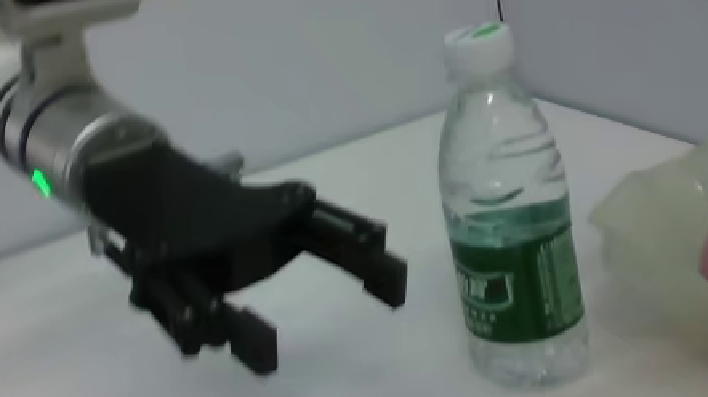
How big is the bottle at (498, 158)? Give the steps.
True span: about 18.0 cm
Endpoints: (478, 26), (534, 385)
Span in the image = sqrt((534 - 478)^2 + (385 - 26)^2) = 363 px
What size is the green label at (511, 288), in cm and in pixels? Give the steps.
True span: about 5.6 cm
Endpoints: (461, 296), (578, 278)
Span in the image = sqrt((578 - 461)^2 + (296 - 278)^2) = 118 px
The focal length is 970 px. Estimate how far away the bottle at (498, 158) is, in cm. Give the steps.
Distance from the camera = focal length * true span / span in the image = 970 * 18.0 / 363 = 48.1 cm
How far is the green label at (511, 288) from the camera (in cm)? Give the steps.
Distance from the camera = focal length * true span / span in the image = 970 * 5.6 / 118 = 46.0 cm
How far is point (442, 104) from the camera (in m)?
0.96
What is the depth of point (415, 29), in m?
0.93
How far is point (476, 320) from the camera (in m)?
0.48
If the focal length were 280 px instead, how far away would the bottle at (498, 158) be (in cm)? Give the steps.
Distance from the camera = focal length * true span / span in the image = 280 * 18.0 / 363 = 13.9 cm
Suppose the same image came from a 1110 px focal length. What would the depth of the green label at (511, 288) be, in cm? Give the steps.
Distance from the camera = focal length * true span / span in the image = 1110 * 5.6 / 118 = 52.7 cm
